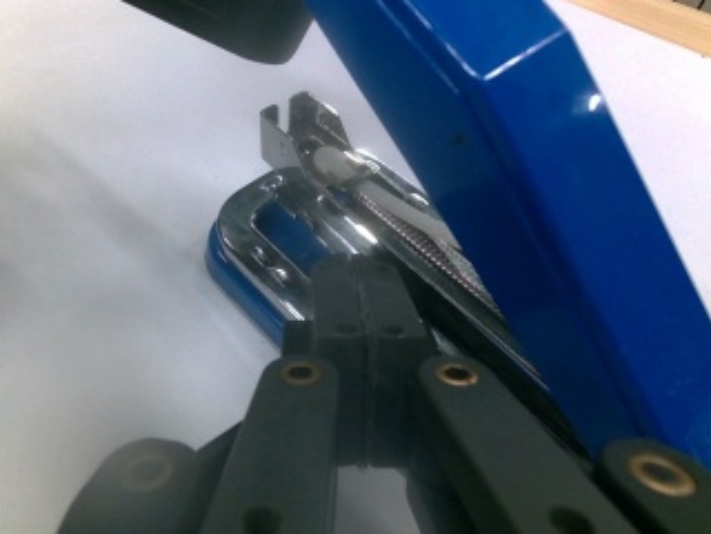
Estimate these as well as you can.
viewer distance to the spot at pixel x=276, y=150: 11.7 cm
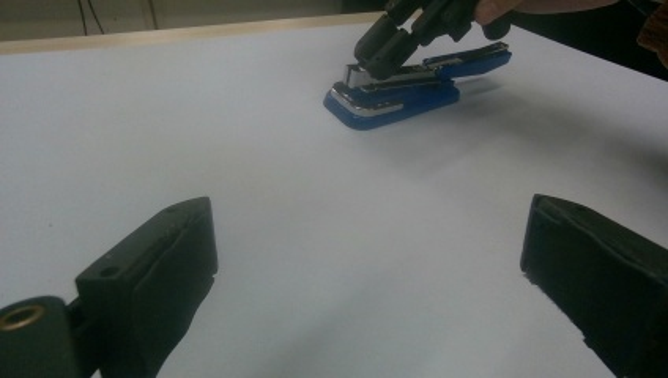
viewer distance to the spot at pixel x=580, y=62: 47.3 cm
